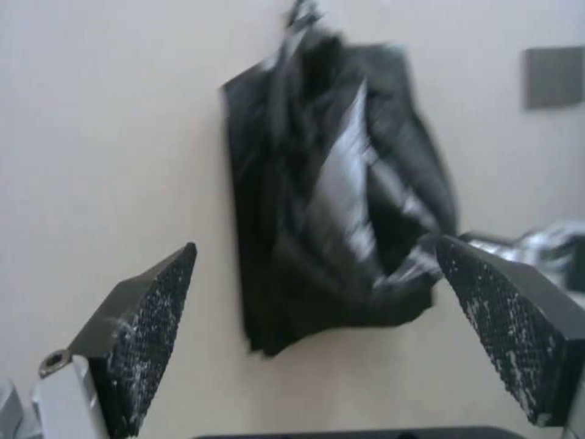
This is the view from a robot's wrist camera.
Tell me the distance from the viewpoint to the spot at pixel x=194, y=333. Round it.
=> about 36 centimeters
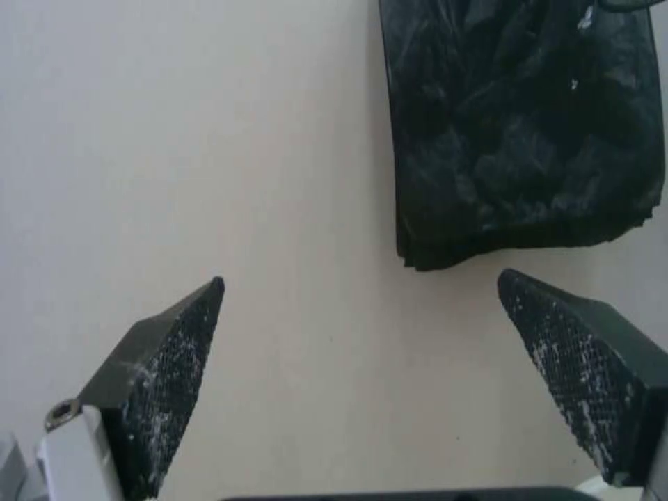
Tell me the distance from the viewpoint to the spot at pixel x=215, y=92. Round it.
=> about 33 centimeters
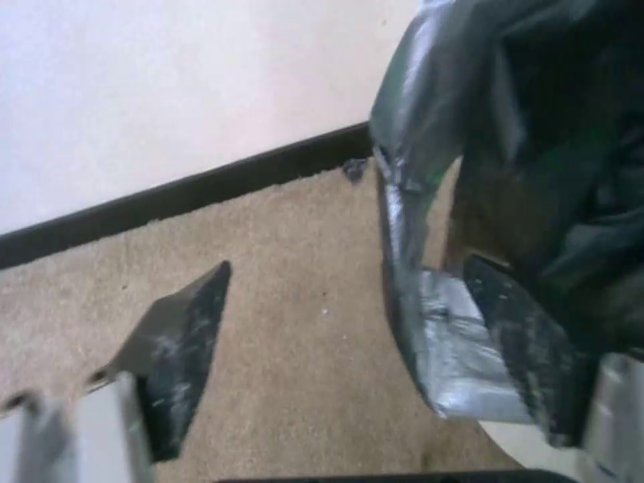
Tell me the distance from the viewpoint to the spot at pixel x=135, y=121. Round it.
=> about 48 centimeters
